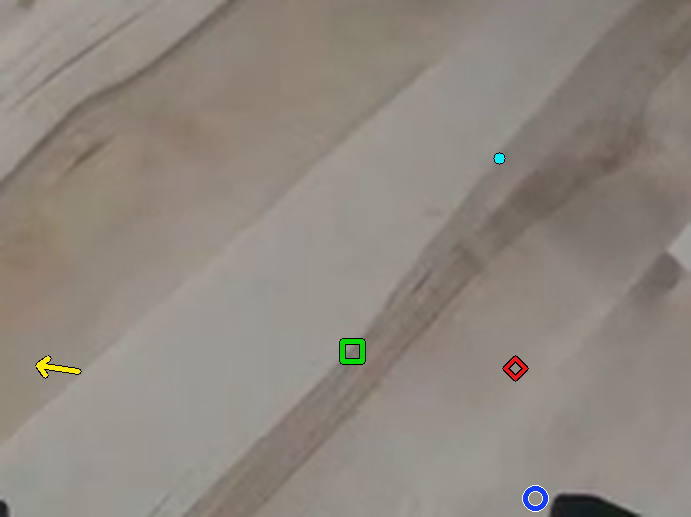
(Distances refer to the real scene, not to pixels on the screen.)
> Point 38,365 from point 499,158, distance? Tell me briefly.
About 15 centimetres, straight-line.
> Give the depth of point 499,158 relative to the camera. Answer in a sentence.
I'd say 33 centimetres.
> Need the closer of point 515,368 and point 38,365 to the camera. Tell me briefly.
Closer: point 38,365
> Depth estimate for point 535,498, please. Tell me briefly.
Somewhere near 29 centimetres.
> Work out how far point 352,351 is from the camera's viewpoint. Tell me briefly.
Estimated at 29 centimetres.
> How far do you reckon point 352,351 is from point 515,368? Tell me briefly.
About 5 centimetres.
